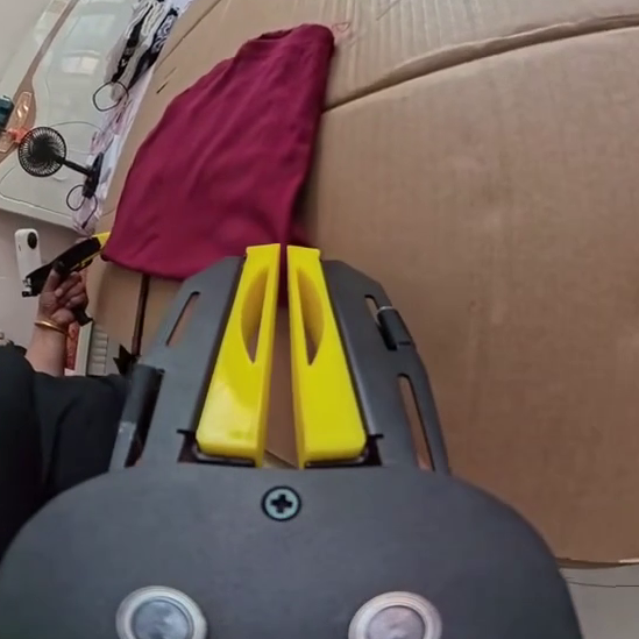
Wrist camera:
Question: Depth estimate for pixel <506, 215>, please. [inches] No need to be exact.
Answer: 8 in from the camera.

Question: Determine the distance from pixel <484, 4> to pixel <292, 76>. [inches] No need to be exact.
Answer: The distance is about 10 in.

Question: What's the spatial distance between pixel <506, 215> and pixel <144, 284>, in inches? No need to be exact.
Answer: ~26 in

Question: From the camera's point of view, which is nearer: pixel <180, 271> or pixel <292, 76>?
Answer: Pixel <292, 76> is closer.

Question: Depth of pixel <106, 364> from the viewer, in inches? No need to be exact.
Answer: The depth is 65 in.

